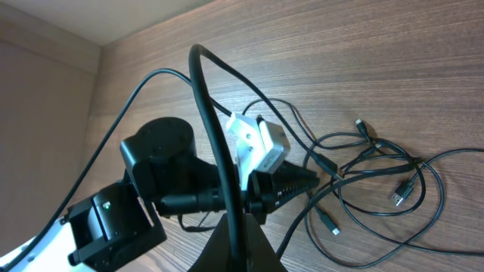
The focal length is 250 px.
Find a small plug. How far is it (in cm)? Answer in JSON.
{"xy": [404, 190], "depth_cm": 30.2}
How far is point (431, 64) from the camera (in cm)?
30.7
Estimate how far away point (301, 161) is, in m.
0.391
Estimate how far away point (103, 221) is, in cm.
24.3
